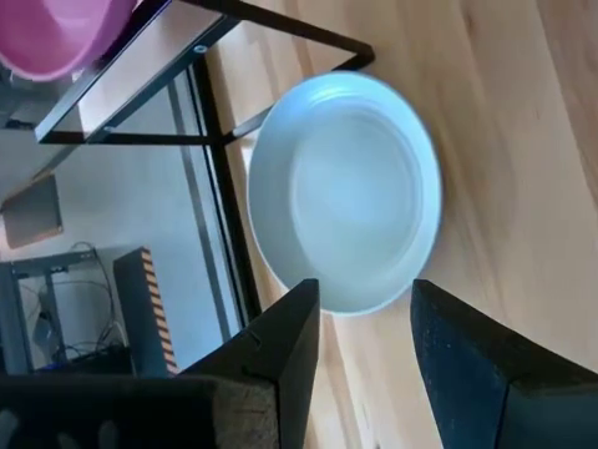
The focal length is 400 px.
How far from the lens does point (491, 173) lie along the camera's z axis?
26.5 cm

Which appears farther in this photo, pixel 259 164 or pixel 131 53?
pixel 259 164

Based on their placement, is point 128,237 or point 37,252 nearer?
point 128,237

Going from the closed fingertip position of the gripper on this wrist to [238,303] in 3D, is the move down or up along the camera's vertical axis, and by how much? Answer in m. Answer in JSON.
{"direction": "down", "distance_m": 0.065}

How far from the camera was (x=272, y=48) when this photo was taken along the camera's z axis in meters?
0.40

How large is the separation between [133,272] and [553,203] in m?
2.54

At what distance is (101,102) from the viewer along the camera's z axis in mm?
316

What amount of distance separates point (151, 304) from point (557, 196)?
2420 mm

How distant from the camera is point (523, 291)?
257 millimetres

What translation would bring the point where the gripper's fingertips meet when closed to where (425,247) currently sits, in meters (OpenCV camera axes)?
(0.070, -0.004, 0.170)

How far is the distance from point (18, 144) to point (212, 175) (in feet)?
13.41

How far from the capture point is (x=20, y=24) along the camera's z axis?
9.89 inches

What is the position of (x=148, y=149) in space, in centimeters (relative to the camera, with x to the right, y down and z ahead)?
(-80.7, -40.8, 226.1)

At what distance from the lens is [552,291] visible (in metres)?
0.24

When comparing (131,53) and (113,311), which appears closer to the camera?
(131,53)

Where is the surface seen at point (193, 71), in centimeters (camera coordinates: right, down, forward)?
(-11.6, -17.0, 46.0)

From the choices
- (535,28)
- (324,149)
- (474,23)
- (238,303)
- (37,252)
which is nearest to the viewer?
(535,28)

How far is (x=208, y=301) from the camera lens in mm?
2009

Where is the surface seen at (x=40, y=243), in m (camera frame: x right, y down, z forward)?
(-2.156, 0.163, 3.553)

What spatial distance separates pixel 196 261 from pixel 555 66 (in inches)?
76.98

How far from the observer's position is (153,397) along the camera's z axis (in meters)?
0.04

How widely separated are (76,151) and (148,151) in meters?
0.99

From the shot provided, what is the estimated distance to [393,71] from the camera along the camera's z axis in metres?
0.31

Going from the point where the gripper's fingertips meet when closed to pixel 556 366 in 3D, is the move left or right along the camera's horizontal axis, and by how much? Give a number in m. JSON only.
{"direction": "right", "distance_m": 0.020}

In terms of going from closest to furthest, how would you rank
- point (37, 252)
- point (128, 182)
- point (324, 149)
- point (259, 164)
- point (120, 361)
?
point (324, 149), point (259, 164), point (128, 182), point (120, 361), point (37, 252)

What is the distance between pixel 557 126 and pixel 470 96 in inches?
2.39

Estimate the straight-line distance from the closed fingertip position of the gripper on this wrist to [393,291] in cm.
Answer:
20.1
